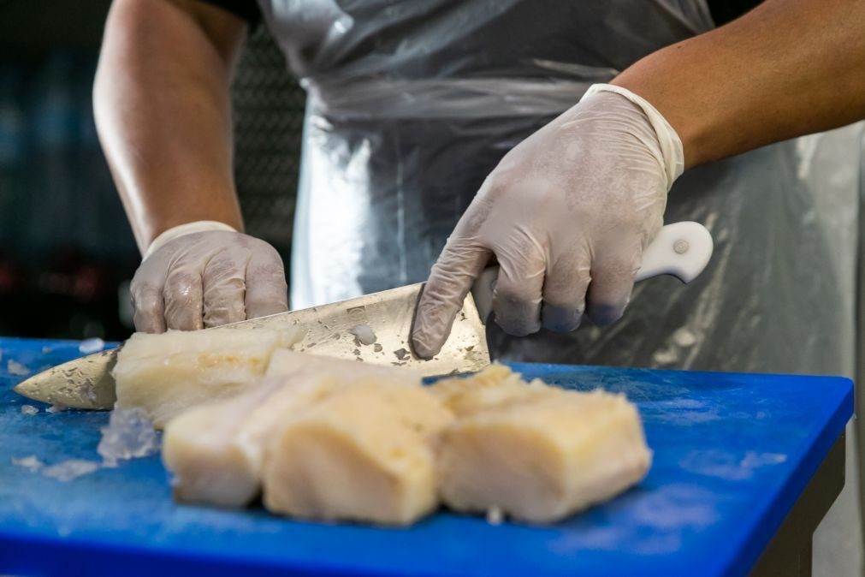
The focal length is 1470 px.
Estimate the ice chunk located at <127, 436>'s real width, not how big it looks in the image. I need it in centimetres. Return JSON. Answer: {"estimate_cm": 2.5}
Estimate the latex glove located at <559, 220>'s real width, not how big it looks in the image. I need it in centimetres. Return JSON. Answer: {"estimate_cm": 9.8}
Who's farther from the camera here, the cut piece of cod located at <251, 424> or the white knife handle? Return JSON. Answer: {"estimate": "white knife handle"}
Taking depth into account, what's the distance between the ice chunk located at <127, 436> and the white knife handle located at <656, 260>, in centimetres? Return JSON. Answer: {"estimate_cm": 30.4}
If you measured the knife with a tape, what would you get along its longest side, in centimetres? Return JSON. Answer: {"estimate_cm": 38.0}
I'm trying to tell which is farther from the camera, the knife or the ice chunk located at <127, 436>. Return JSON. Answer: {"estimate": "knife"}
